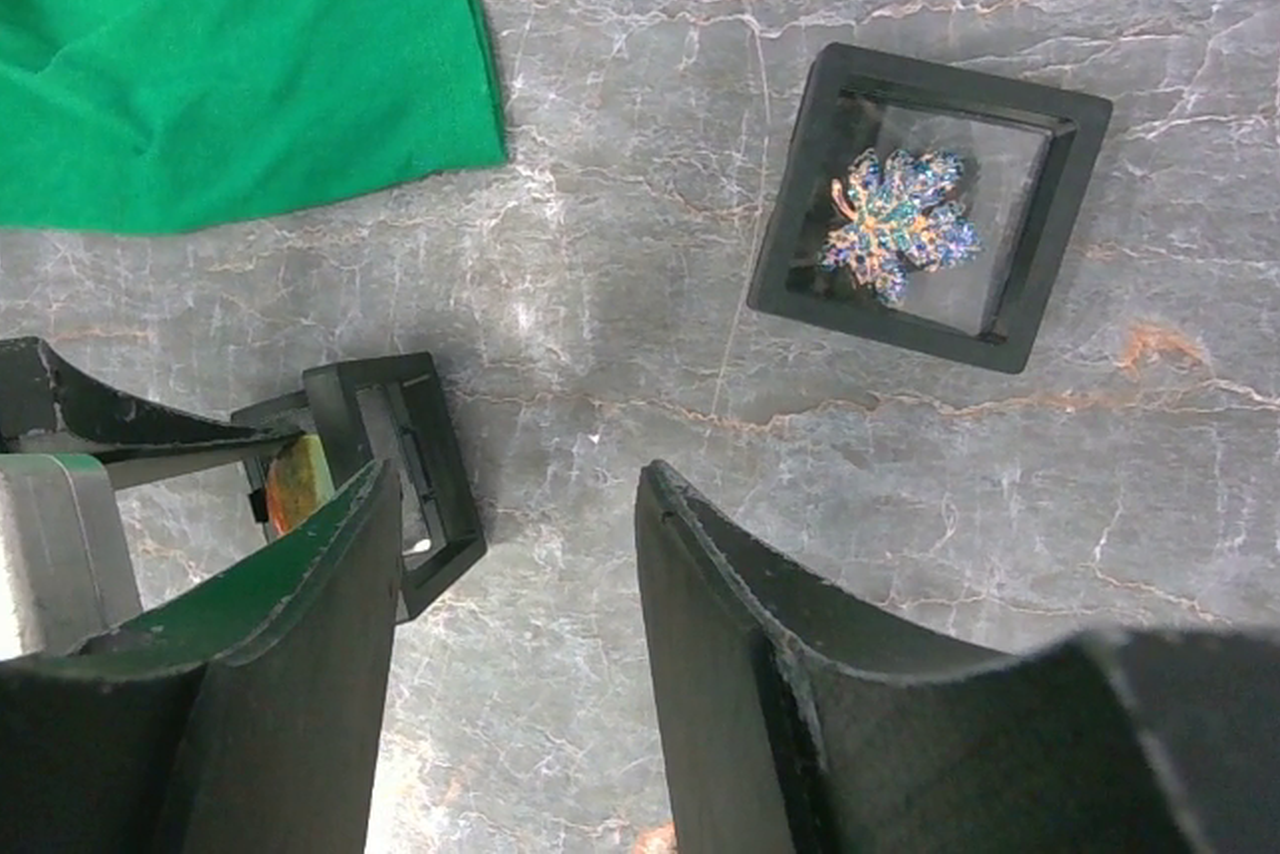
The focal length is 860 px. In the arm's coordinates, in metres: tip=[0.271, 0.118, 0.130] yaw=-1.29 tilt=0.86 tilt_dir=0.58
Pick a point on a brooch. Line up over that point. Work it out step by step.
Brooch: pixel (908, 231)
Spot straight below the gripper: (650, 406)
Offset right in the picture ≈ 0.070 m
Offset up in the picture ≈ 0.049 m
Picture right, in the arm's axes = (cos(yaw), sin(yaw)) = (cos(-1.29), sin(-1.29)) = (0.277, -0.961)
Picture up, in the arm's axes = (-sin(yaw), cos(yaw)) = (0.961, 0.277)
Move = offset right × picture right + offset up × picture up = 0.070 × (0.277, -0.961) + 0.049 × (0.961, 0.277) = (0.066, -0.054) m
Goal = tip + move = (0.271, 0.118) + (0.066, -0.054) = (0.337, 0.064) m
Length of the move = √(0.066² + (-0.054)²) = 0.085 m
Lined up to begin with (within 0.02 m)? 0.085 ≥ 0.02, so no
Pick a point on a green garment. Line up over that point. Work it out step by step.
Green garment: pixel (136, 66)
Spot straight below the gripper: (650, 406)
Offset right in the picture ≈ -0.184 m
Offset up in the picture ≈ 0.116 m
Picture right, in the arm's axes = (cos(yaw), sin(yaw)) = (cos(-1.29), sin(-1.29)) = (0.277, -0.961)
Picture up, in the arm's axes = (-sin(yaw), cos(yaw)) = (0.961, 0.277)
Move = offset right × picture right + offset up × picture up = -0.184 × (0.277, -0.961) + 0.116 × (0.961, 0.277) = (0.061, 0.209) m
Goal = tip + move = (0.271, 0.118) + (0.061, 0.209) = (0.332, 0.327) m
Length of the move = √(0.061² + 0.209²) = 0.218 m
Lined up to begin with (within 0.02 m)? 0.218 ≥ 0.02, so no
